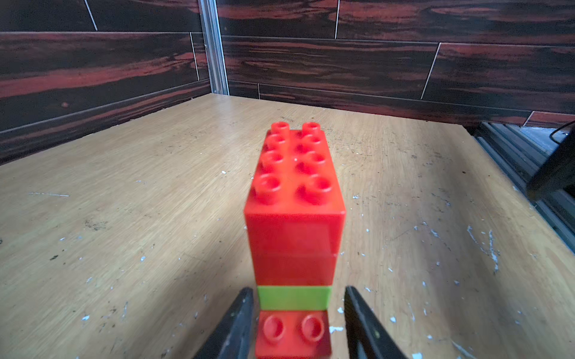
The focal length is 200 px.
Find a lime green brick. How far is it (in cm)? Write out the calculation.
Location: (293, 298)
Edges: (259, 298), (329, 298)
Apparent size = 329 - 259 = 70 px
Actual size ≈ 2.9 cm
Distance from the camera = focal length × actual size / apparent size = 200 × 2.9 / 70 = 8.3 cm
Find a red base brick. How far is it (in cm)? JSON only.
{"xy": [292, 336], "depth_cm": 8.3}
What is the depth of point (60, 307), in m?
0.14
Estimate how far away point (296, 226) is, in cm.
6.3
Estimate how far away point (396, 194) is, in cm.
25.9
